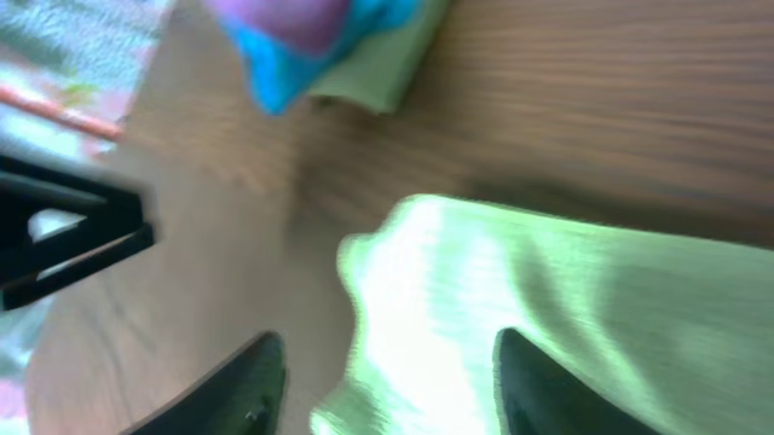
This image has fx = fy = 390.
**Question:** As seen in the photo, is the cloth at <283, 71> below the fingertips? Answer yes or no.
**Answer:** No.

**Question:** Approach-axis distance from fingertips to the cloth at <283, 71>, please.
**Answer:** 200 mm.

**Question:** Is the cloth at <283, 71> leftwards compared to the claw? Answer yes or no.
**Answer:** Yes.

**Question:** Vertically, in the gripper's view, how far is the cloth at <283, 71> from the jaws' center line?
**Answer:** Up: 51 mm.

